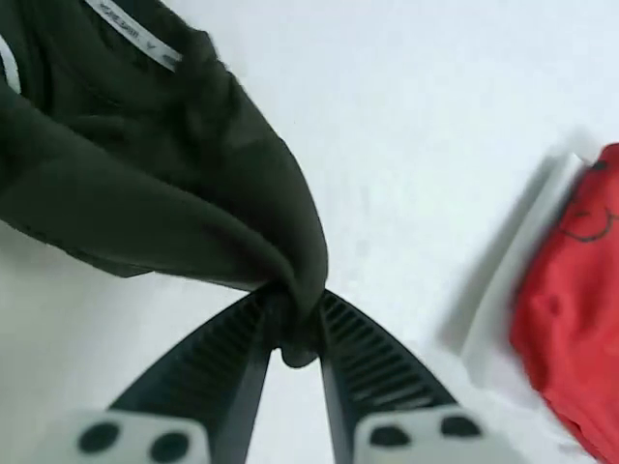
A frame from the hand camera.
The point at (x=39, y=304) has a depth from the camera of 9 in.
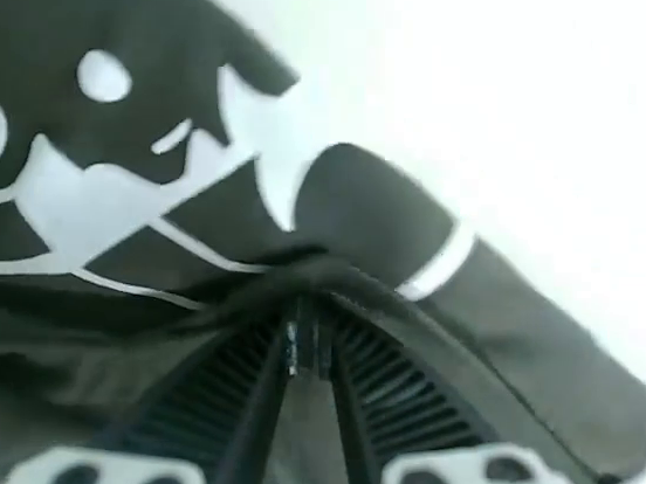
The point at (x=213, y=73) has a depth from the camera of 5 in.
